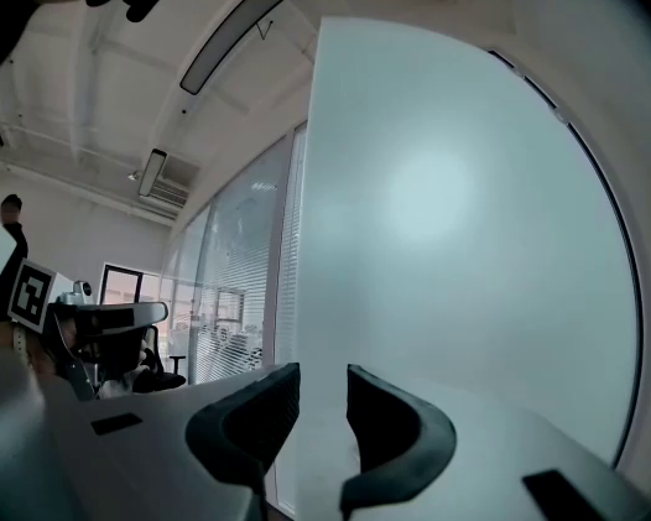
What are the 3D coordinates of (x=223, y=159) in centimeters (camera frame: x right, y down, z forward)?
(-129.2, -130.5, 206.8)

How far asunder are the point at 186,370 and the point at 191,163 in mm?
3351

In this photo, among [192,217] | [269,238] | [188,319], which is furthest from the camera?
[192,217]

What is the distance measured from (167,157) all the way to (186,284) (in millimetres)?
2595

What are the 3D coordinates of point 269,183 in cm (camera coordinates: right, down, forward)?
(-36.7, -50.4, 115.6)

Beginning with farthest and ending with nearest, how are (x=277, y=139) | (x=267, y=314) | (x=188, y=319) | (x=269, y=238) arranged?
(x=188, y=319)
(x=277, y=139)
(x=269, y=238)
(x=267, y=314)

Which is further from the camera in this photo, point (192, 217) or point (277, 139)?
point (192, 217)

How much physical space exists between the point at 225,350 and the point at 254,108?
9.121ft

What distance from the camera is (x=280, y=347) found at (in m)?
0.76

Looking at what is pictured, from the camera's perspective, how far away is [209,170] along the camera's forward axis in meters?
2.37

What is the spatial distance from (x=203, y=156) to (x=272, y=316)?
336.9 centimetres

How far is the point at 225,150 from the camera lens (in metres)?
2.13

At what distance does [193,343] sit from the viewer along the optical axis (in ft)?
4.46

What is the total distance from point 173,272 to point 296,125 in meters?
2.54

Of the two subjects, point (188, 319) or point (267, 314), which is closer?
point (267, 314)

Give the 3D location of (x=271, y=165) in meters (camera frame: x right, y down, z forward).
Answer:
(-0.375, -0.670, 1.215)

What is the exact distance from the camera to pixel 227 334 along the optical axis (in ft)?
3.44

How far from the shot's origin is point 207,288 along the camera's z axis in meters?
1.37

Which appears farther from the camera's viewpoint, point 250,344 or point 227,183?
point 227,183

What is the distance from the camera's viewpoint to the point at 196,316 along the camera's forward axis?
1421 mm

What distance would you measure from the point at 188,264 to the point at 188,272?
0.446 feet

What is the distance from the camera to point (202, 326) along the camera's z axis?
4.274ft

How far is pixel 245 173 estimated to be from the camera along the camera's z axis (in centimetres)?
145.1
